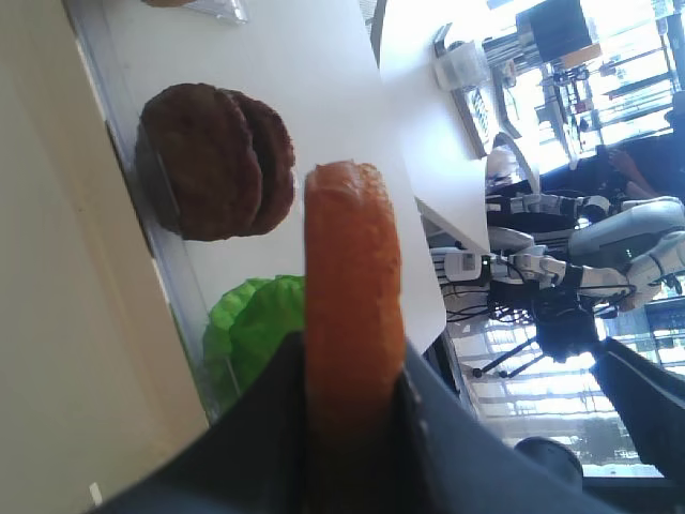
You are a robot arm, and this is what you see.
**Question:** Along the viewing direction, how far away is the meat patties at (215,161), in centimetres?
**Answer:** 27.4 cm

**Question:** Does the gap between the lens and the spot at pixel (195,28) exceed 20 cm?
**Answer:** yes

**Question:** Where along the depth axis is the spot at pixel (651,20), counting from the camera, in centimetres?
**Answer:** 313.6 cm

**Question:** Compute the depth of the spot at pixel (289,330) in camera coordinates. (in centimetres)
**Answer:** 31.1 cm

